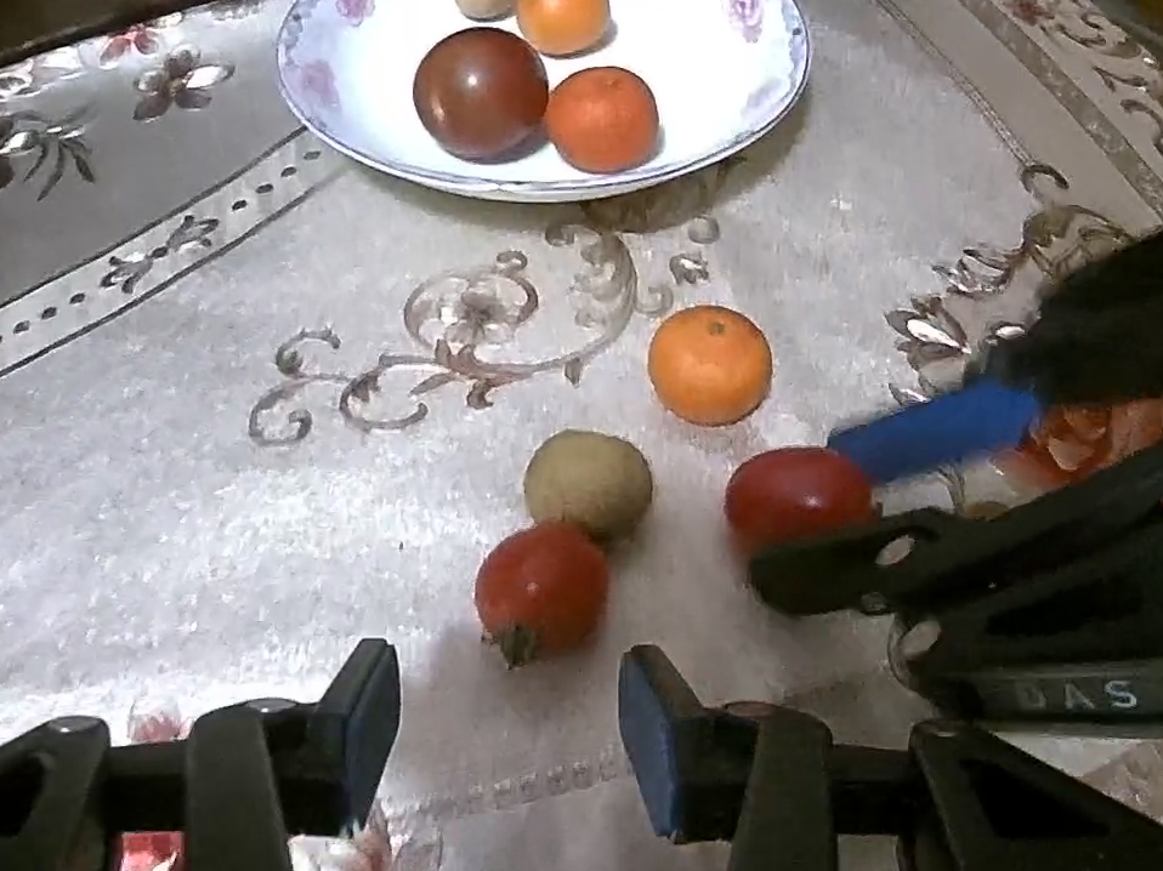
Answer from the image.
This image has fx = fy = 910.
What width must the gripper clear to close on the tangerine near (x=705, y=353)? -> Approximately 0.031 m.
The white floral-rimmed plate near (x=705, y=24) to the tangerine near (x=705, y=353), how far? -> Approximately 0.163 m.
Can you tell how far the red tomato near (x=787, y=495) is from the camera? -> Approximately 0.194 m.
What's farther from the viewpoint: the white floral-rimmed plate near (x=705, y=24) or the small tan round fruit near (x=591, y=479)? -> The white floral-rimmed plate.
